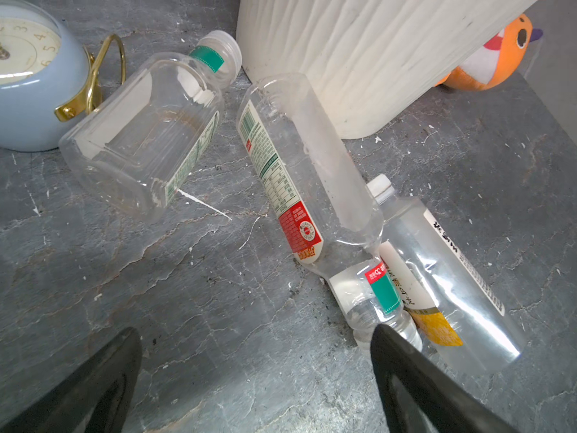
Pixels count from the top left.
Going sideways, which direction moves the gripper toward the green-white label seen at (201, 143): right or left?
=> Left.
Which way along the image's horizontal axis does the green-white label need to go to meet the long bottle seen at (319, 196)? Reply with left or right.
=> Right.
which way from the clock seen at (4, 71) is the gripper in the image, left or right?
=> Right.
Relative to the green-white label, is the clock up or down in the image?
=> Up.
